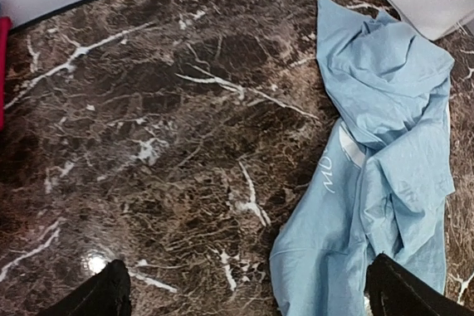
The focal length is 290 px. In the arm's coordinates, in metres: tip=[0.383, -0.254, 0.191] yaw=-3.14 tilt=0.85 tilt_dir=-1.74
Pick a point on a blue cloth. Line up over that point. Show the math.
Blue cloth: at (373, 199)
Spot straight below the gripper: (214, 257)
Error right in the picture ≈ 0.142 m
Error up in the picture ≈ 0.046 m
Picture right, in the arm's axes = (cos(yaw), sin(yaw)) = (cos(-3.14), sin(-3.14)) = (-1.000, -0.002)
Picture up, in the arm's axes = (-sin(yaw), cos(yaw)) = (0.002, -1.000)
Move = error right × picture right + error up × picture up = 0.142 × (-1.000, -0.002) + 0.046 × (0.002, -1.000) = (-0.142, -0.046) m
Target = tip + move = (0.383, -0.254) + (-0.142, -0.046) = (0.241, -0.300) m
Distance to move = √((-0.142)² + (-0.046)²) = 0.149 m
Lined up to begin with (within 0.02 m)? 0.149 ≥ 0.02, so no
